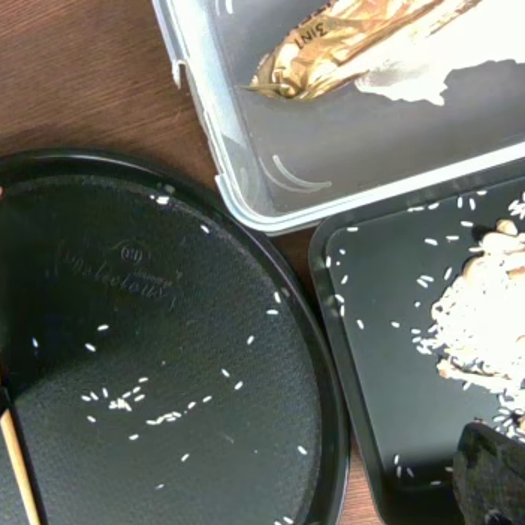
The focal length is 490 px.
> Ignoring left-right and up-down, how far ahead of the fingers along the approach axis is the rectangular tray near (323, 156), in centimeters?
about 22.0 cm
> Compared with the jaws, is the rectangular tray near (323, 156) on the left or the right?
right
